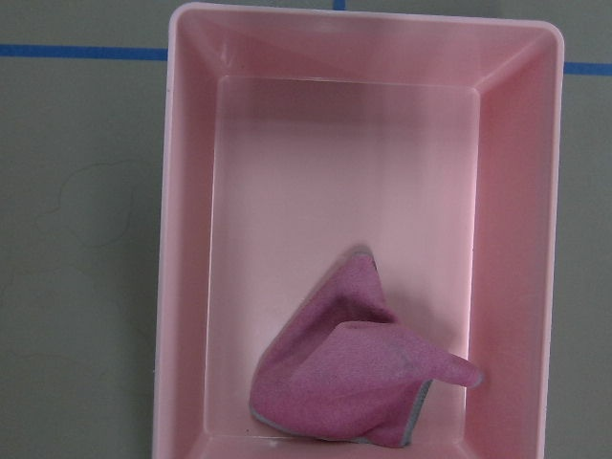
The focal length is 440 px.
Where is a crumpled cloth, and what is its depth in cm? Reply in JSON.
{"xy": [354, 383], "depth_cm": 32.2}
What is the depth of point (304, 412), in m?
0.342
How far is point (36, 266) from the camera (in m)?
0.373
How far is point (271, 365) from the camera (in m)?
0.358
